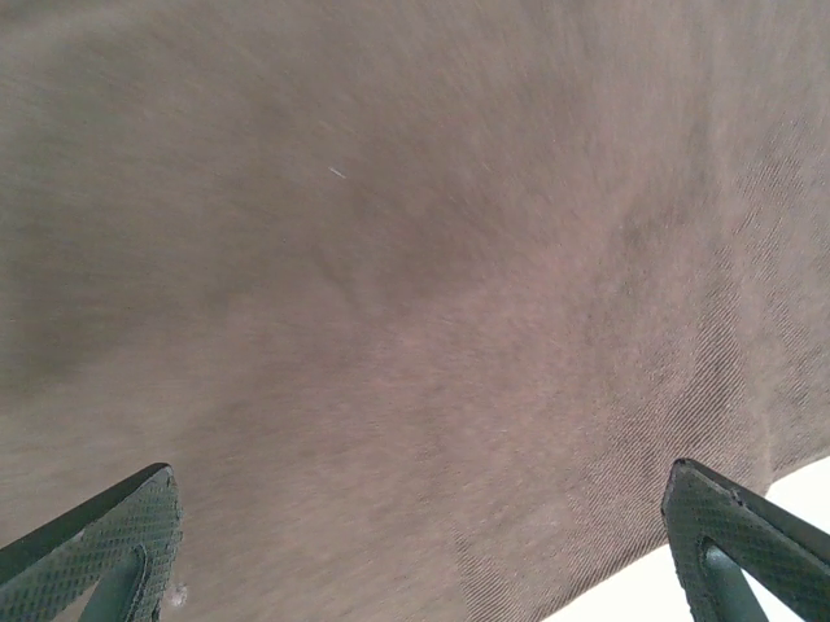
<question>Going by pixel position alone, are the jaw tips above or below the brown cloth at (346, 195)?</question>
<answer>In the photo, the jaw tips are below the brown cloth at (346, 195).</answer>
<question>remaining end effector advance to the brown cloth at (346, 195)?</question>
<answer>Roughly 83 millimeters ahead of the tips.</answer>
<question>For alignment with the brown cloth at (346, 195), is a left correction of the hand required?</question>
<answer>yes</answer>
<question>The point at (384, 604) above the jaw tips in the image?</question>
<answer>No.</answer>
